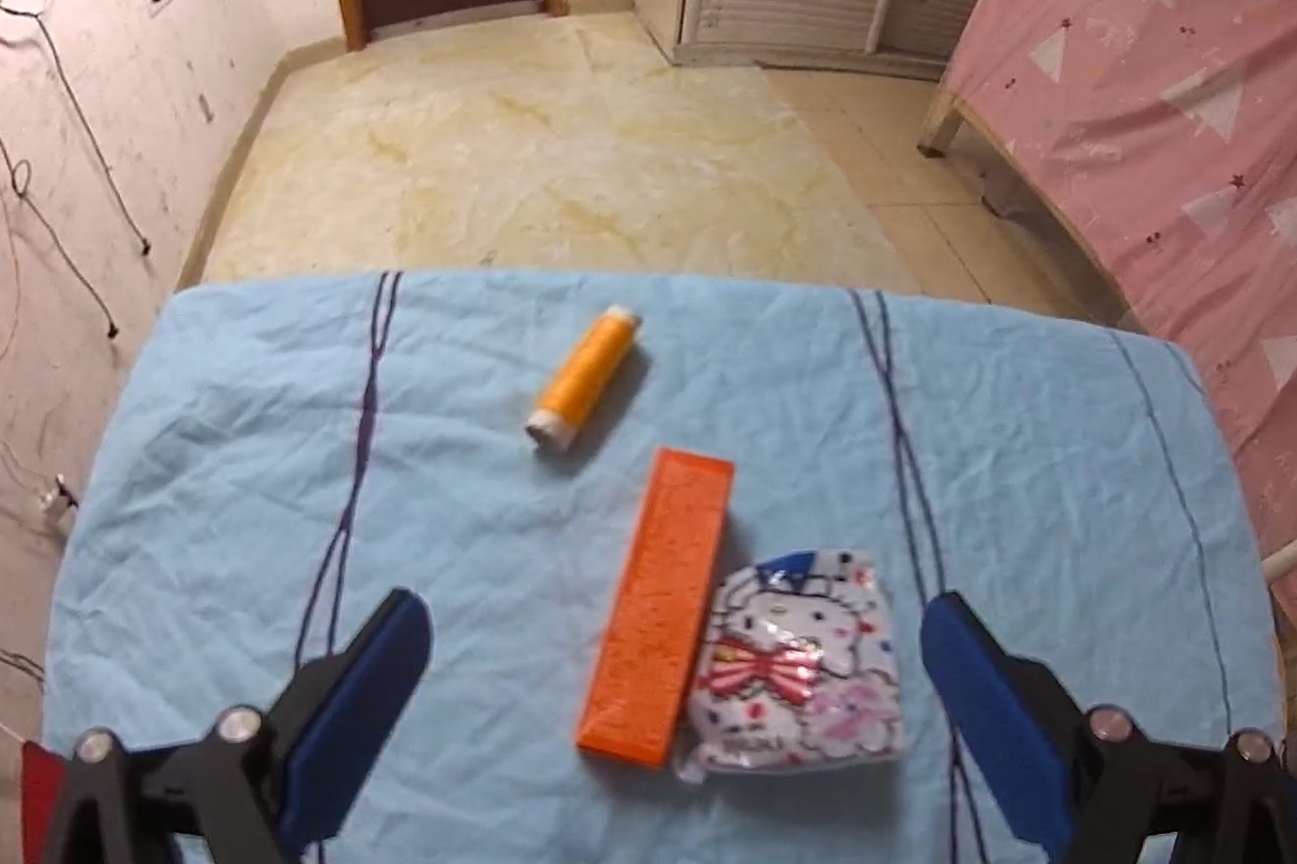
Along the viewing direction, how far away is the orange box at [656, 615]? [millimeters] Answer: Its depth is about 158 mm.
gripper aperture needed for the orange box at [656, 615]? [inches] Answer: 1 in or so.
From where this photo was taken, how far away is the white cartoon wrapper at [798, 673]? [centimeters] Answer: It's about 14 cm away.
